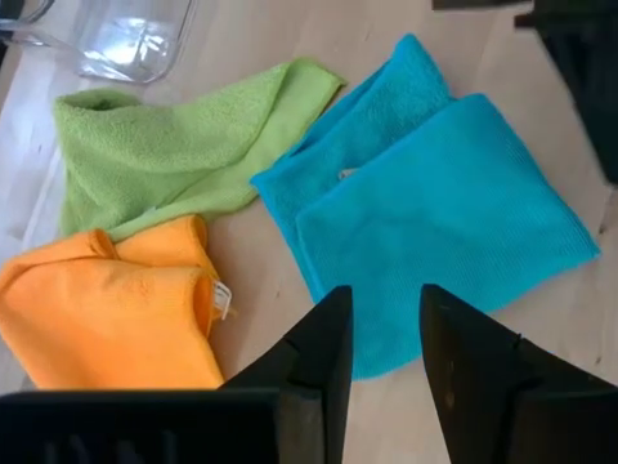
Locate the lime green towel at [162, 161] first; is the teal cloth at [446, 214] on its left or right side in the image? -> Right.
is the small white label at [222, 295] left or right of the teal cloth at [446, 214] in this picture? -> Left.
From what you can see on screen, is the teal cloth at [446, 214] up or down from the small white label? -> Up.
